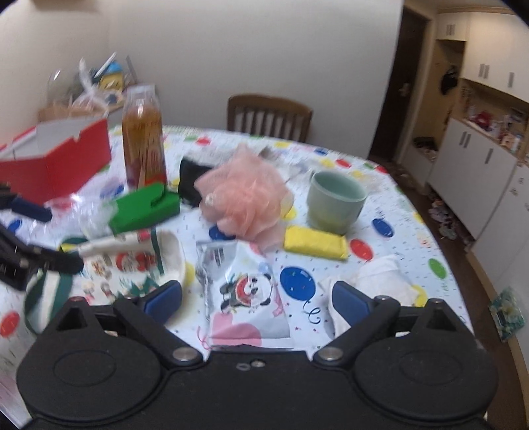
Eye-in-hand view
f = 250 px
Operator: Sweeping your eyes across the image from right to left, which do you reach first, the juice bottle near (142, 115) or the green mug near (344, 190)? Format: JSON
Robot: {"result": "the green mug"}
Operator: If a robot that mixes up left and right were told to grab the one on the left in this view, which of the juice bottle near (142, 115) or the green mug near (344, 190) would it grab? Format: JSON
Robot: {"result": "the green mug"}
